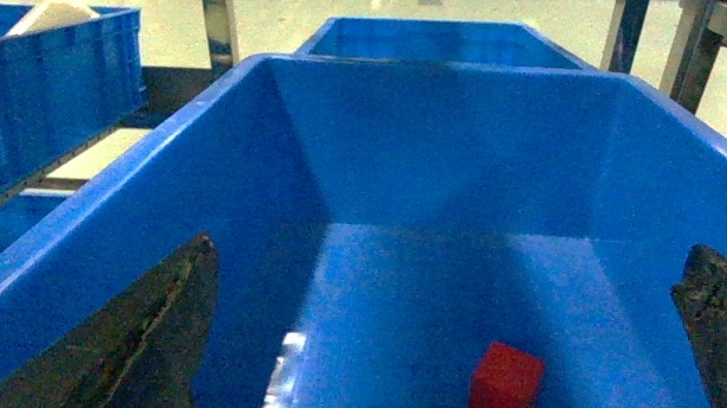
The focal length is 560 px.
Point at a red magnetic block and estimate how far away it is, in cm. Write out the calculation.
Location: (506, 391)
Edges: (472, 379), (536, 401)
Size in the image = sqrt((536 - 472)^2 + (401 - 379)^2) = 68 px
Actual size ≈ 3.8 cm
Distance from the camera = focal length * actual size / size in the image = 560 * 3.8 / 68 = 31.3 cm
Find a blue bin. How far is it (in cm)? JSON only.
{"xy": [288, 146], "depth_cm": 53.6}
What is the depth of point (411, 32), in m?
0.931
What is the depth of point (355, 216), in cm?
56.2
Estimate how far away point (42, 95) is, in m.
0.677
